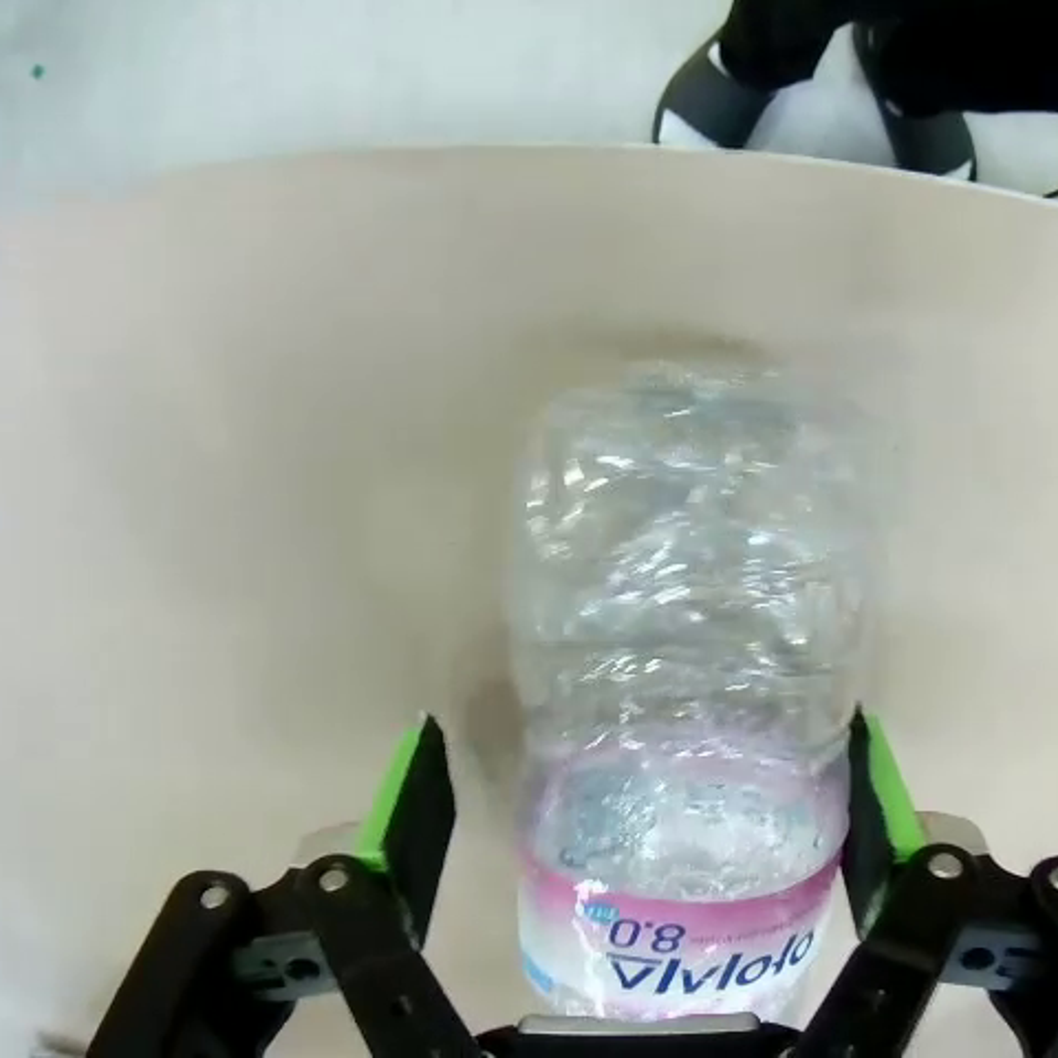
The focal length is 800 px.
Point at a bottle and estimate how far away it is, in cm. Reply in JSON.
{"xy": [688, 567], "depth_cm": 11.8}
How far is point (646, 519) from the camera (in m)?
0.119
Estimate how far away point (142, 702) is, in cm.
15.2
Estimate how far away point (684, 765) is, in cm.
11.3
